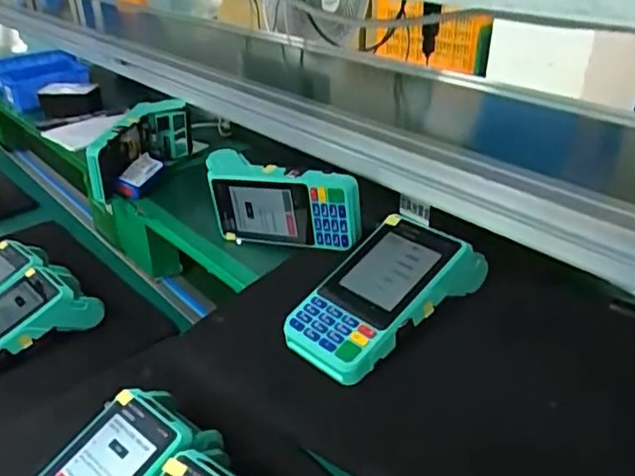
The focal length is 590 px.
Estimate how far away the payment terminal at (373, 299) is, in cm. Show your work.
Edges: (320, 370), (454, 236)
Physical span ≈ 14.6 cm
Apparent span = √((454 - 320)² + (370 - 236)²) = 190 px
Depth = focal length × physical span / apparent span = 590 × 14.6 / 190 = 45.3 cm
